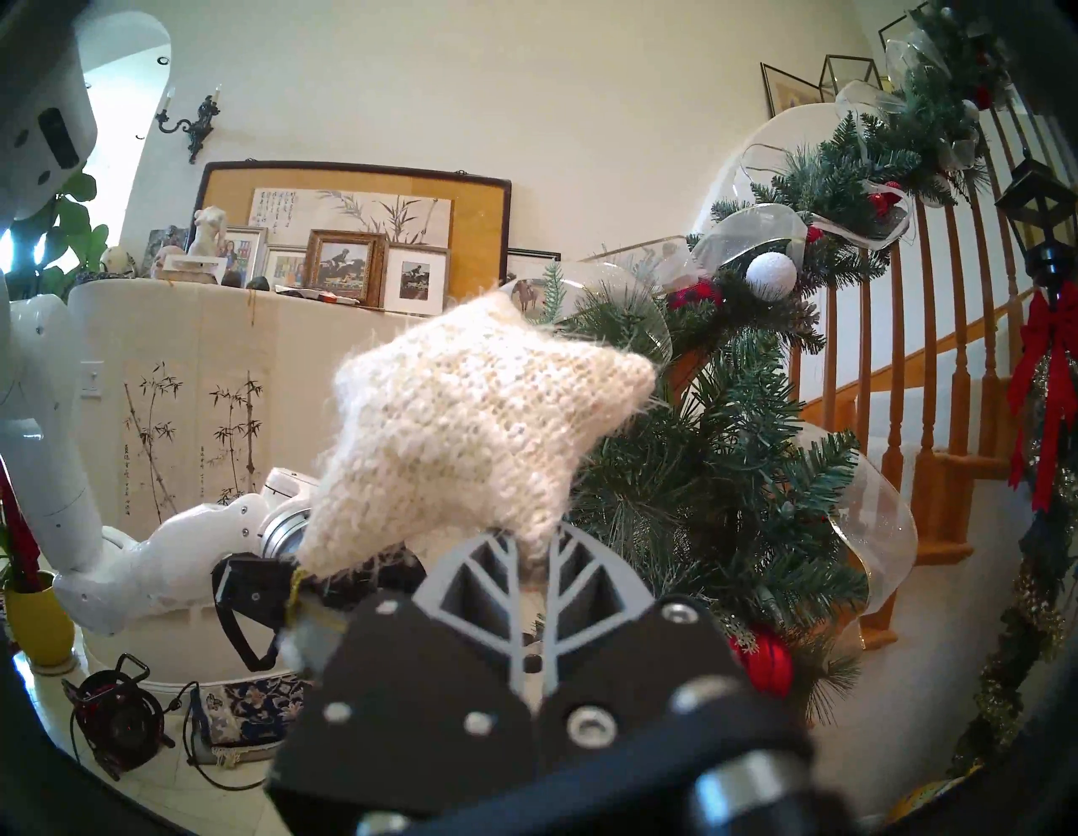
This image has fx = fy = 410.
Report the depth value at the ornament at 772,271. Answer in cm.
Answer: Maybe 53.0 cm.
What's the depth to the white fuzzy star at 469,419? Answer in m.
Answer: Its depth is about 0.116 m.
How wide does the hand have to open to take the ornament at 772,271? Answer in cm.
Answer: 7.0 cm or so.
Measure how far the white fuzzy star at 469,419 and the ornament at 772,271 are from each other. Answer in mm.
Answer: The distance is about 577 mm.
